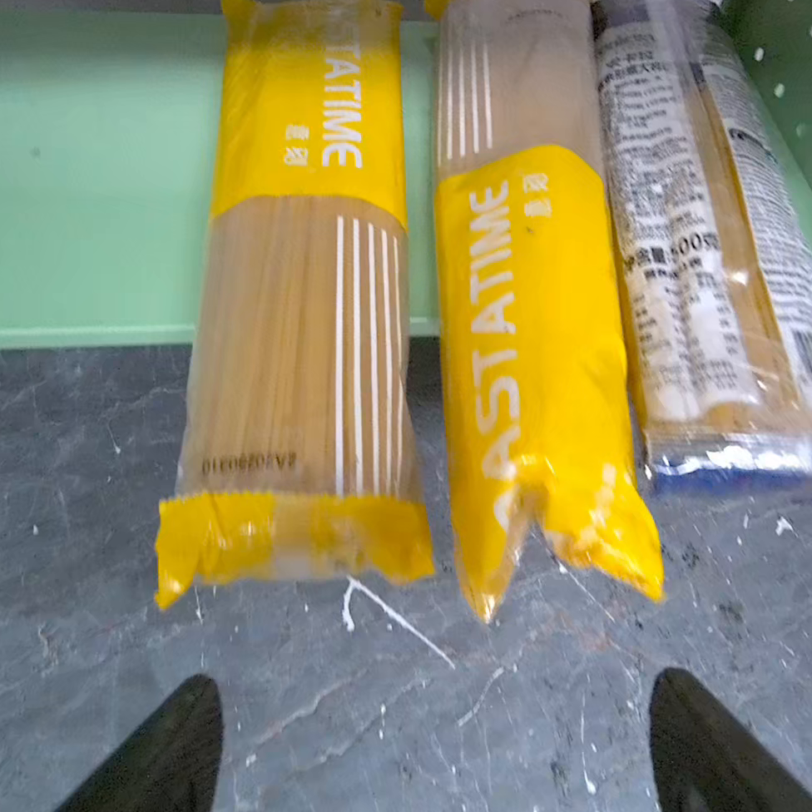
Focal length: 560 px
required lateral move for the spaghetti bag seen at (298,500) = left
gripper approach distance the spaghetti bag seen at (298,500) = 0.062 metres
